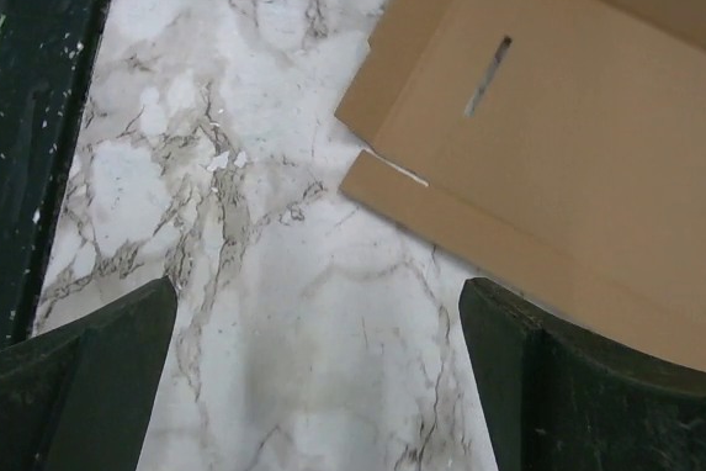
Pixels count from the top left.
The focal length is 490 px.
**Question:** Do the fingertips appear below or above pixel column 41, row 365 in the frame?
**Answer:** Above

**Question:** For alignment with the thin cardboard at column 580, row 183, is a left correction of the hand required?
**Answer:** No

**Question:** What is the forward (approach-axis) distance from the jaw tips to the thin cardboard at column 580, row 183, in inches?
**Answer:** About 3.7 inches

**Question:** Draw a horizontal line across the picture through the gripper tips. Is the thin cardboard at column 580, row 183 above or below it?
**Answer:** Above

